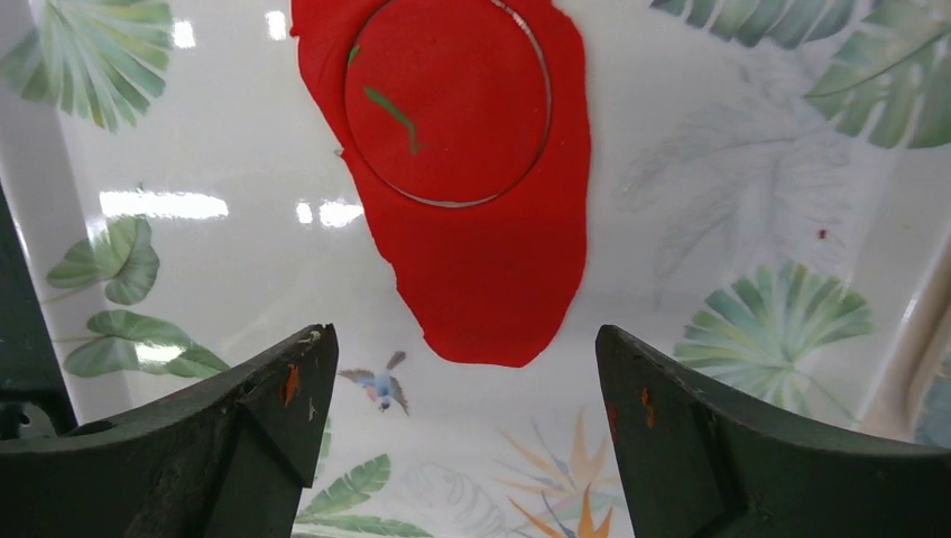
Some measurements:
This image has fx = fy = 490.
Prompt: How far into the scene is the leaf-print tray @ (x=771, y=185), counting from the camera? Use a full sentence.
Response: The camera depth at the leaf-print tray is 15.4 cm.

Prompt: Must the end effector translate rightward to align with the leaf-print tray? True or false?
Response: True.

